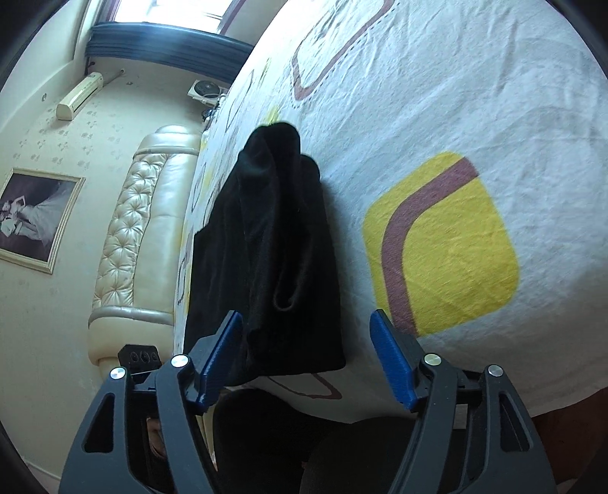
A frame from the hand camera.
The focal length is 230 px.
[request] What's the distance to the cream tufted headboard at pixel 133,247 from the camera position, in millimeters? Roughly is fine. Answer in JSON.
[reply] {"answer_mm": 1106}
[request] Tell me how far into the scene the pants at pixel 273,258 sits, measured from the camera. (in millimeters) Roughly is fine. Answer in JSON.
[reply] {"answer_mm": 135}
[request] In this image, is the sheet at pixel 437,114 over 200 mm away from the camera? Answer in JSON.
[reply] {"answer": false}
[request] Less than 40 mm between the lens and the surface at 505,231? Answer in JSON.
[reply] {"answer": false}
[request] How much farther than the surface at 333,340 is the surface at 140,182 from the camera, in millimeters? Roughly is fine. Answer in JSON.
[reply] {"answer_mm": 1161}
